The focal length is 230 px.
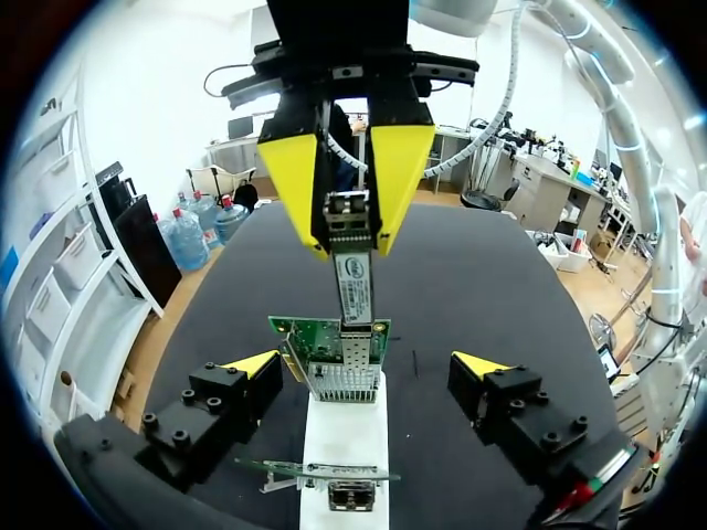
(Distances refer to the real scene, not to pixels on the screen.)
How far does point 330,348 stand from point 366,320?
1.33 inches

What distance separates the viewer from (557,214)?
1437 mm

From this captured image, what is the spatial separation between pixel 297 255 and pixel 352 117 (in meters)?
2.397

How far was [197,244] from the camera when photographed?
1381 millimetres

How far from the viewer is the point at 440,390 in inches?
8.82

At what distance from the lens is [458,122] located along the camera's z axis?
2173mm

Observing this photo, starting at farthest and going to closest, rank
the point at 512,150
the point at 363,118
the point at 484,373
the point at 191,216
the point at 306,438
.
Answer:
the point at 363,118 > the point at 512,150 > the point at 191,216 > the point at 306,438 > the point at 484,373

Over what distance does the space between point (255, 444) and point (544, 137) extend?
3496 mm

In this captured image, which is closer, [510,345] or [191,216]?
[510,345]

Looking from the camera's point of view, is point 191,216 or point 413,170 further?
point 191,216

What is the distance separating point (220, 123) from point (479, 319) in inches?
125.43

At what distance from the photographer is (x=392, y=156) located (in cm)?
8.9

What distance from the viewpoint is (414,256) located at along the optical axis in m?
0.397

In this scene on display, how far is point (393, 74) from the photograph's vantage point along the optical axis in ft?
0.299

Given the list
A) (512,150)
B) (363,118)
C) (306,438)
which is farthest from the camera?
(363,118)

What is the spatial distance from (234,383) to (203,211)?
6.185ft

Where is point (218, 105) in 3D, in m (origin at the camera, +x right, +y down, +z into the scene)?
(-1.755, -1.976, 1.840)

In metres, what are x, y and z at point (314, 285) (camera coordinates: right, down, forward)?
(-0.075, 0.023, 0.343)

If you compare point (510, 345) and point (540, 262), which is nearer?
point (510, 345)

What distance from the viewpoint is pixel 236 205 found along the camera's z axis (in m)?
1.365

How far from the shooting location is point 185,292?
1.272 meters

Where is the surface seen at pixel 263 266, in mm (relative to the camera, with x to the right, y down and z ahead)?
(-173, -6, 372)

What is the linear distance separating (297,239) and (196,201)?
1716 mm
